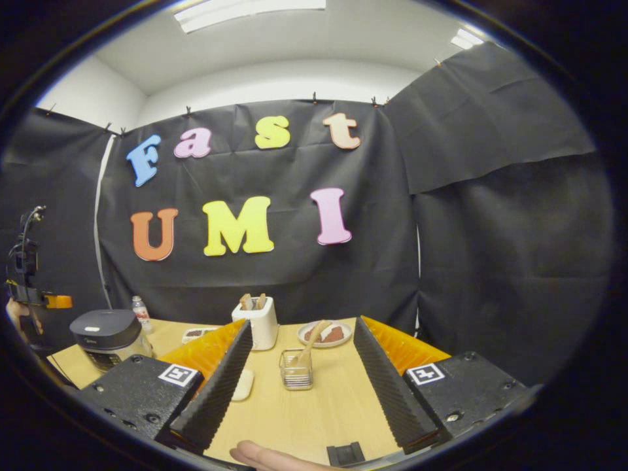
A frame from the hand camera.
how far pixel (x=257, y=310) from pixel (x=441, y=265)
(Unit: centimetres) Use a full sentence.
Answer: Pixel (x=257, y=310) and pixel (x=441, y=265) are 86.5 centimeters apart.
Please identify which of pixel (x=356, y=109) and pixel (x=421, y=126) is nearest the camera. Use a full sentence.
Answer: Depth-wise, of pixel (x=356, y=109) and pixel (x=421, y=126), the nearer is pixel (x=421, y=126).
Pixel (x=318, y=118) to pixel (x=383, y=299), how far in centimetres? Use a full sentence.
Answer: The straight-line distance between pixel (x=318, y=118) and pixel (x=383, y=299) is 122.8 centimeters.
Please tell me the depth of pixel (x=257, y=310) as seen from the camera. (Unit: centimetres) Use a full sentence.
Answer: From the lens, pixel (x=257, y=310) is about 66.1 centimeters away.
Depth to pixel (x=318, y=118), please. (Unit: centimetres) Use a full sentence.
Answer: The distance from the camera to pixel (x=318, y=118) is 109.6 centimeters.
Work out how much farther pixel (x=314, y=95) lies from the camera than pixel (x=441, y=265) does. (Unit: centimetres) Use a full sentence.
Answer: The distance from the camera to pixel (x=314, y=95) minus the distance to pixel (x=441, y=265) comes out to 20.8 centimeters.
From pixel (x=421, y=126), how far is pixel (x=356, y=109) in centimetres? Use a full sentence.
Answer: As the crow flies, pixel (x=421, y=126) to pixel (x=356, y=109) is 47.7 centimeters.
